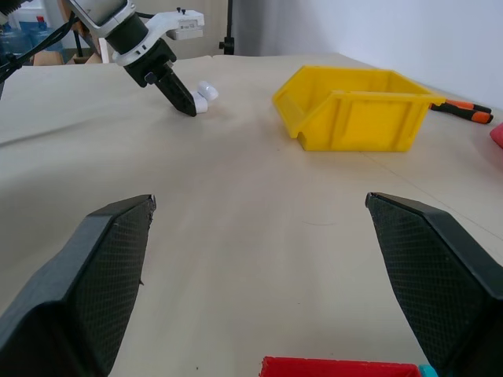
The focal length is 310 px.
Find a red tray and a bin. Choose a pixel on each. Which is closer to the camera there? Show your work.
Red tray: at (269, 363), depth ≈ 14.1 cm
Bin: at (334, 109), depth ≈ 35.6 cm
Compare the depths: 14.1 < 35.6
Closer to the camera: red tray
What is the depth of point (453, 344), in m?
0.063
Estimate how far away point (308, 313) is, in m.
0.198
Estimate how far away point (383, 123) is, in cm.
37.6
